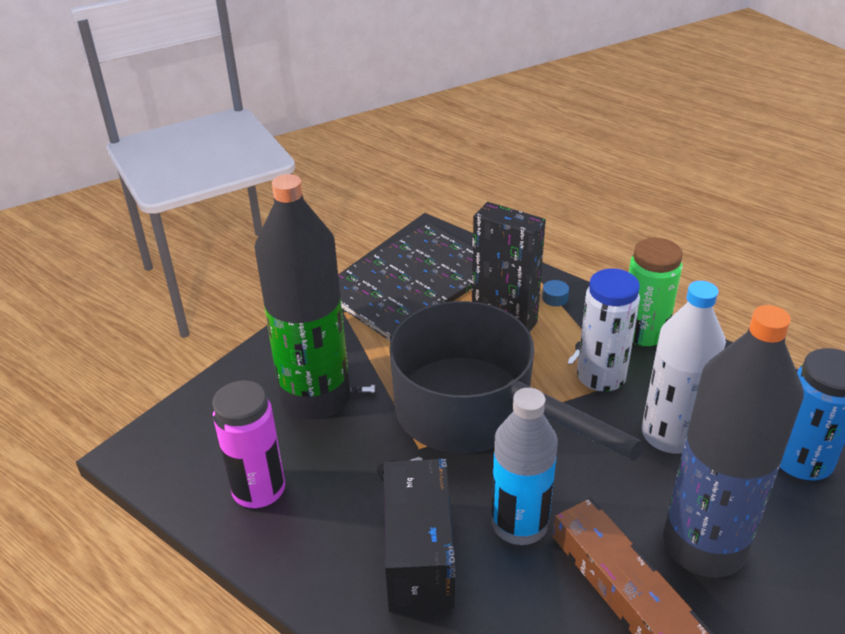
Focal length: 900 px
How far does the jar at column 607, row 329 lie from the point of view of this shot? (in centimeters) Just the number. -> 106.1
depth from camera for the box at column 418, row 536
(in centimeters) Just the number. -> 87.9
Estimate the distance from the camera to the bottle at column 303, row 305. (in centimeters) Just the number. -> 99.1
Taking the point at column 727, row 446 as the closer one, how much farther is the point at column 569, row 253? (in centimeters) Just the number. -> 212.6
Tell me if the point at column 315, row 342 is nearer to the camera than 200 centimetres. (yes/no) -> Yes
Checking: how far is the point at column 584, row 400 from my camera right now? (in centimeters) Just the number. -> 112.2
